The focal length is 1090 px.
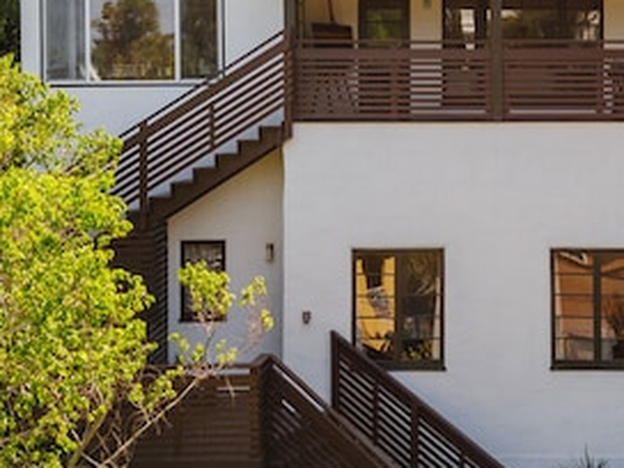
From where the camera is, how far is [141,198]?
46.7 feet

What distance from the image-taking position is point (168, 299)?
49.5 feet

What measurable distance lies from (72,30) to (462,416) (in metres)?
7.46

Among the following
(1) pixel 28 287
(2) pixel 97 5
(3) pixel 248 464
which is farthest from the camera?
(2) pixel 97 5

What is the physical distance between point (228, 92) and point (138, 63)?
1893 millimetres

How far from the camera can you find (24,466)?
8.94 metres

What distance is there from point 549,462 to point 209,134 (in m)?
5.98

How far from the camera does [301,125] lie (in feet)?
45.2

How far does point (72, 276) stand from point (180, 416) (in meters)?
4.23

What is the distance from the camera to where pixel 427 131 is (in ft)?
44.7

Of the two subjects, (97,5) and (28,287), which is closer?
(28,287)

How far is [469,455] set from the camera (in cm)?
1259

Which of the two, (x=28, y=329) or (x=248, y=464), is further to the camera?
(x=248, y=464)

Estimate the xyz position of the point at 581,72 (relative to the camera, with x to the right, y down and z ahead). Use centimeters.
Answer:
(341, -205, 1339)

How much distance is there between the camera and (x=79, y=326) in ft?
29.3

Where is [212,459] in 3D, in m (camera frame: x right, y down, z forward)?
(-1.04, 2.43, 12.26)

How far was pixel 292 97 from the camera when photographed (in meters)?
13.8

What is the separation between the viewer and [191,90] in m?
15.2

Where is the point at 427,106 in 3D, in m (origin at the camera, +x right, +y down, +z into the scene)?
(1.47, -1.62, 13.70)

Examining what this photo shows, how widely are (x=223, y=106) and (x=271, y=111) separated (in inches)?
25.7

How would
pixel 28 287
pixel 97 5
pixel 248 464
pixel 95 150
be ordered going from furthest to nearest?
pixel 97 5, pixel 248 464, pixel 95 150, pixel 28 287

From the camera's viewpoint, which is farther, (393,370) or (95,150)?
(393,370)

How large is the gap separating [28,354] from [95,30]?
8082 millimetres
